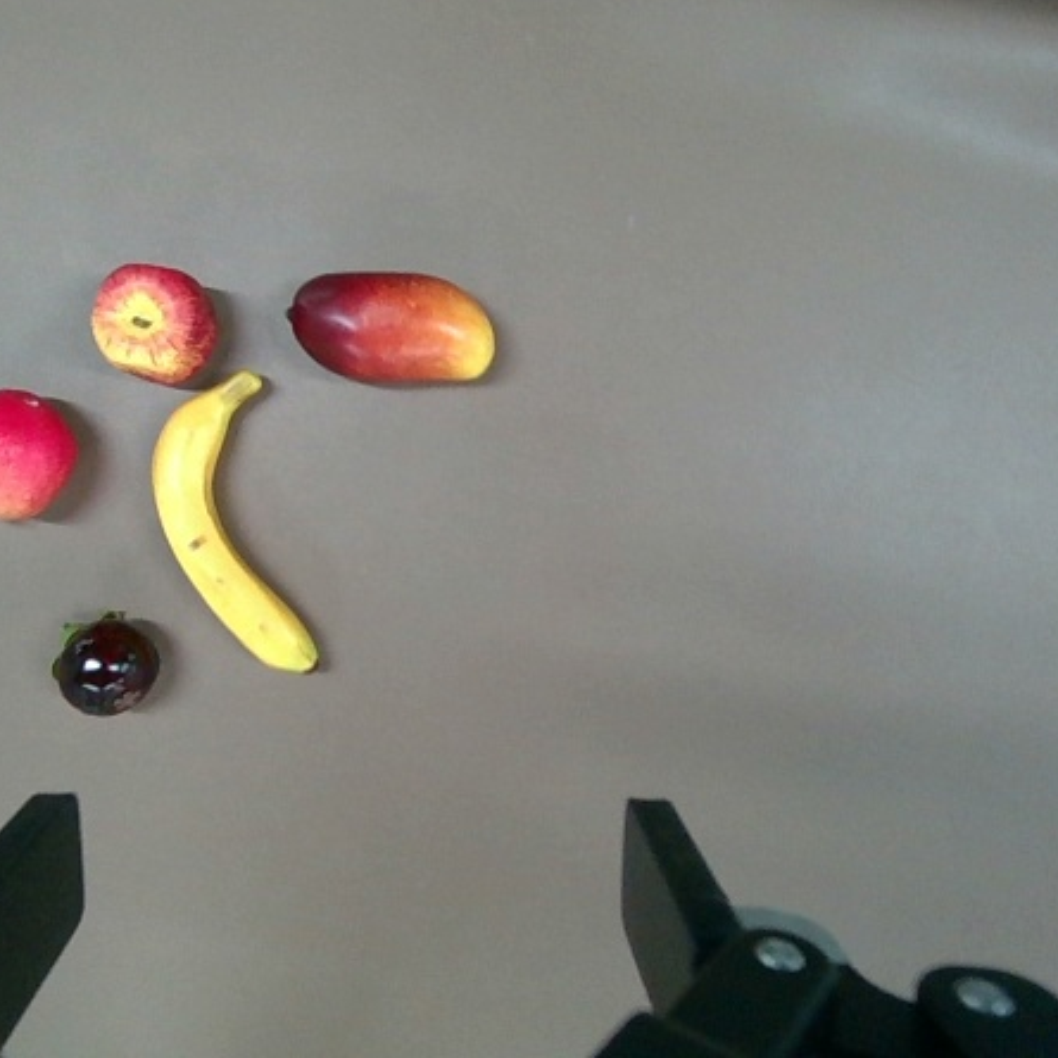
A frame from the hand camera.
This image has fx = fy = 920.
the small red apple at <155, 319> est. width - 7.0 cm
the banana distance from viewpoint - 56.3 cm
the small red apple at <155, 319> z distance from camera - 53.3 cm
